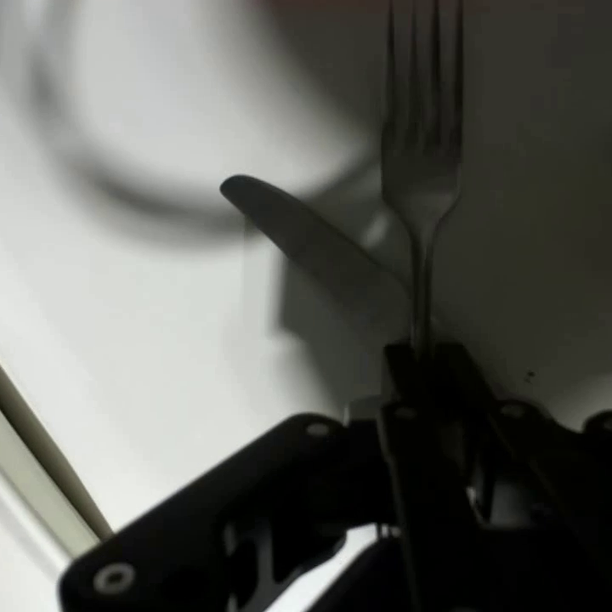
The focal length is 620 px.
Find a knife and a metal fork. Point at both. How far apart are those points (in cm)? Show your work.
Knife: at (367, 291), depth ≈ 18.3 cm
Metal fork: at (424, 92), depth ≈ 17.1 cm
Difference in the image plane ≈ 5.6 cm
Depth difference = 18.3 - 17.1 = 1.2 cm
Total distance = √(difference in the image plane² + depth difference²) = √(5.6² + 1.2²) = 5.7 cm
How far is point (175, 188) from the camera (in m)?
0.194
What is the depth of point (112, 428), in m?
0.196
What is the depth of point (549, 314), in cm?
17.8
